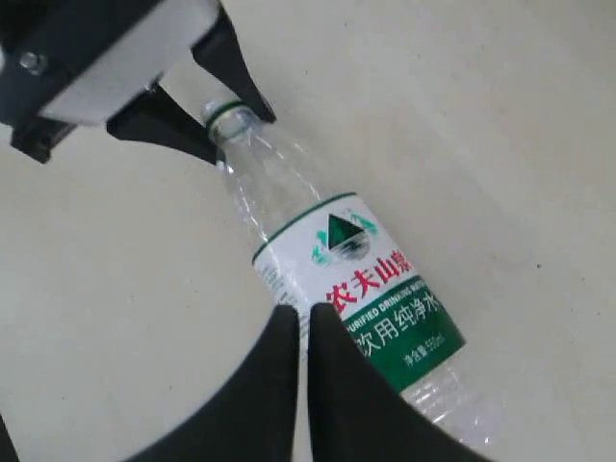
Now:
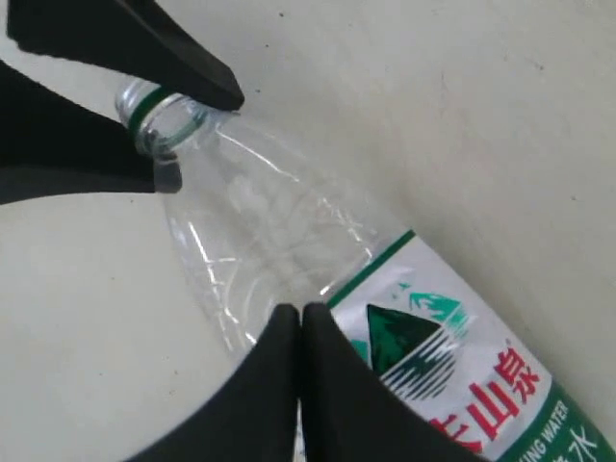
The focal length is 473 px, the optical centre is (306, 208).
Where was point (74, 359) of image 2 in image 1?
[116, 288]
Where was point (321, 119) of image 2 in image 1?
[324, 131]
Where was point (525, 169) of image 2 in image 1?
[434, 165]
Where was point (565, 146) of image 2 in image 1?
[455, 154]
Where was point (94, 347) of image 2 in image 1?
[136, 278]
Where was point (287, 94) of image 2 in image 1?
[305, 116]
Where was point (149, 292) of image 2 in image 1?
[189, 236]
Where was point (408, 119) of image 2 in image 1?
[374, 135]
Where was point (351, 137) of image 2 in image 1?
[341, 142]
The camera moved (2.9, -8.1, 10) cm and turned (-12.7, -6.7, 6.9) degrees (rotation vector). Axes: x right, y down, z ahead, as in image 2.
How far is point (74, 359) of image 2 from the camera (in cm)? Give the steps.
Match in image 1: (116, 288)
Lens distortion: small
Without the rotation = (116, 288) rotated by (12.7, 6.7, -6.9) degrees = (184, 199)
Shift in y = 199 - 359 = -160 px
Pixels from centre = 199 - 208 = -9 px
Depth = (focal length * move down - pixels from centre * move ahead) / shift = (473 * (-8.1) - (-9) * 10) / (-160) = (-3831.3 - (-90)) / (-160) = -3741.3 / (-160) = 23.4 cm
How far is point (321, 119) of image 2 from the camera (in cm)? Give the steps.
Match in image 1: (324, 131)
Lens distortion: small
Without the rotation = (324, 131) rotated by (12.7, 6.7, -6.9) degrees = (366, 11)
Shift in y = 11 - 119 = -108 px
Pixels from centre = 11 - 208 = -197 px
Depth = (focal length * move down - pixels from centre * move ahead) / shift = (473 * (-8.1) - (-197) * 10) / (-108) = (-3831.3 - (-1970)) / (-108) = -1861.3 / (-108) = 17.2 cm
